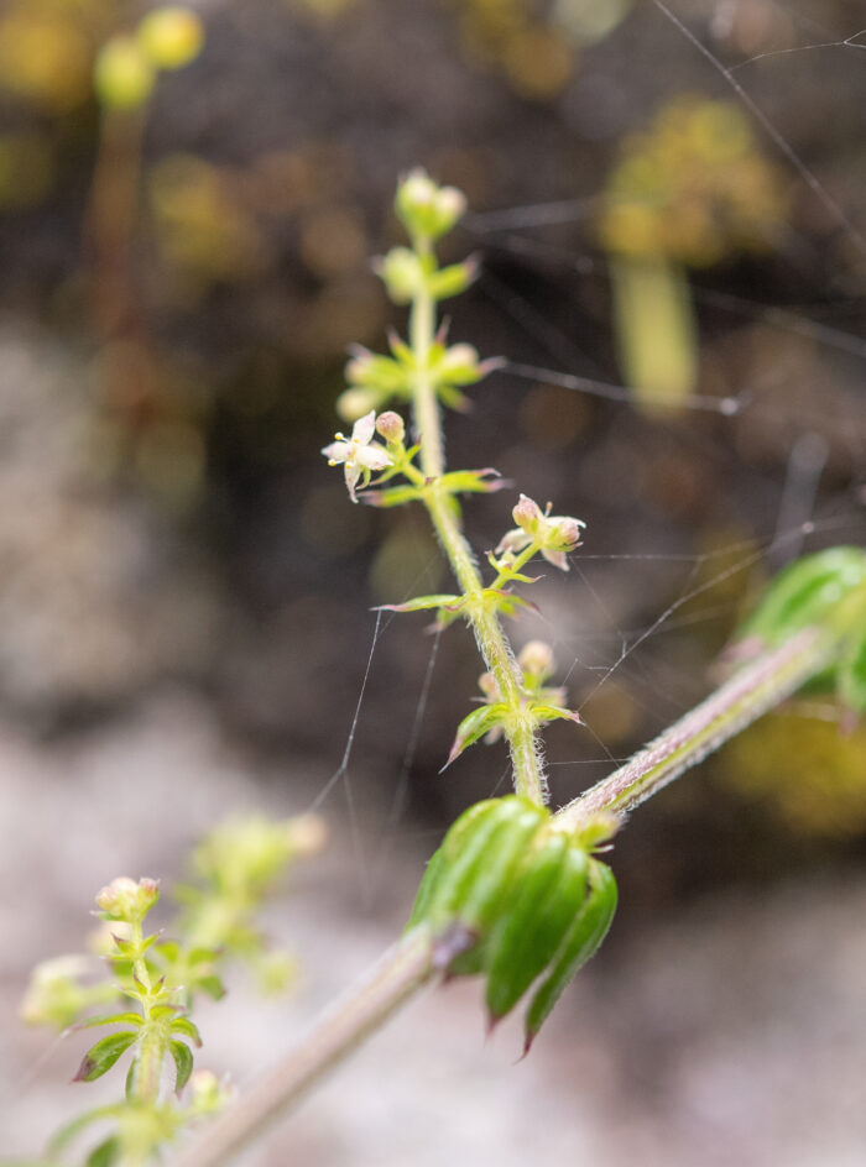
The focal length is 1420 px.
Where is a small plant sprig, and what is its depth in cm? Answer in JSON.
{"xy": [441, 487], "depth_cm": 6.1}
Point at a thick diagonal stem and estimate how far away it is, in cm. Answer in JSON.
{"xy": [707, 727], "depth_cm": 6.3}
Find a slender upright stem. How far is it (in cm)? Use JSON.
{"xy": [464, 556], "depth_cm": 5.9}
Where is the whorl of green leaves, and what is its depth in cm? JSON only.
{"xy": [515, 904], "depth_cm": 5.1}
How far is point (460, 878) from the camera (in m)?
0.051
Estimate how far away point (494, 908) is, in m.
0.051
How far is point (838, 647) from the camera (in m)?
0.072
